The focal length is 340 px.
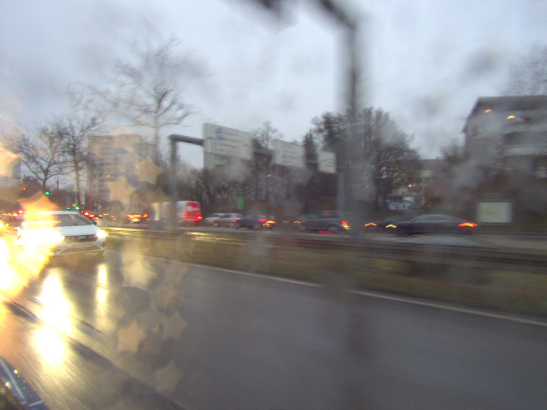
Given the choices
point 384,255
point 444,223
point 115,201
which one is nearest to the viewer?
point 384,255

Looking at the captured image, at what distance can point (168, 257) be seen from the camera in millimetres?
10368

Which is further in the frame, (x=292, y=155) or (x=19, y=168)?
(x=19, y=168)

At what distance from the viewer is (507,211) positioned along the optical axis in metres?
28.1

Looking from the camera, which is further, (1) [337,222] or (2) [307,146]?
(2) [307,146]

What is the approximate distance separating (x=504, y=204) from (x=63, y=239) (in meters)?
31.2

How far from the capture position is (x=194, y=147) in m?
23.0

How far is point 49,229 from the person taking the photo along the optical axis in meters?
11.4

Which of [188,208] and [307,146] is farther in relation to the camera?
[188,208]

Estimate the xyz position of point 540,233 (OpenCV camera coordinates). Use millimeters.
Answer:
(19596, 2017, 24718)

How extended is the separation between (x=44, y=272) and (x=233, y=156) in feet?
49.9

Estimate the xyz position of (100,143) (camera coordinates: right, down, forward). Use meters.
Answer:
(-14.14, -4.92, 28.13)

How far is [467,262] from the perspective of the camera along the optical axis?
581cm

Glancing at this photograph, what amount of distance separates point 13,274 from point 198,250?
16.0 ft

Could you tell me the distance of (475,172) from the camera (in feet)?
114

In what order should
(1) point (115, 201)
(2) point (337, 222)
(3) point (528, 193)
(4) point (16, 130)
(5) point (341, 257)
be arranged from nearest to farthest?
1. (5) point (341, 257)
2. (2) point (337, 222)
3. (1) point (115, 201)
4. (3) point (528, 193)
5. (4) point (16, 130)

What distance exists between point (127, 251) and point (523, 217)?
3122 centimetres

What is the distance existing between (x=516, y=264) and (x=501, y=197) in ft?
91.1

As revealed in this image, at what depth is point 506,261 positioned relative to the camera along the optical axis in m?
5.43

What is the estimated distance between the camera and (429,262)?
6.76m

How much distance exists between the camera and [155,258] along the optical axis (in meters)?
10.5

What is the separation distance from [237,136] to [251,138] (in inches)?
55.3

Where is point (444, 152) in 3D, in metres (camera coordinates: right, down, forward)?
(18.99, -5.63, 37.62)
